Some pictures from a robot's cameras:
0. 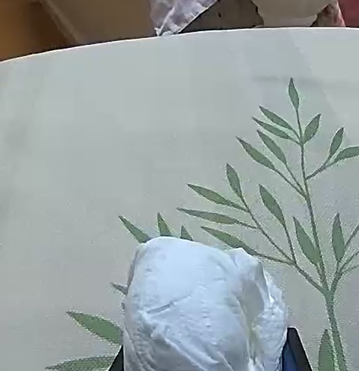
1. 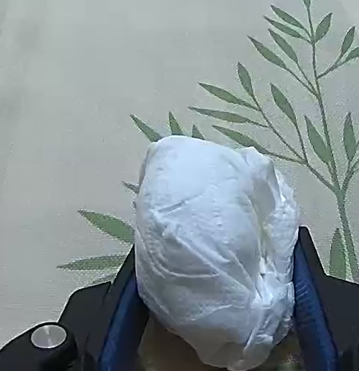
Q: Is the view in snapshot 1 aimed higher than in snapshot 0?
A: no
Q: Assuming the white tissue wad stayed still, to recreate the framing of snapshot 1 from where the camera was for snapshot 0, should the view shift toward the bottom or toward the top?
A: toward the bottom
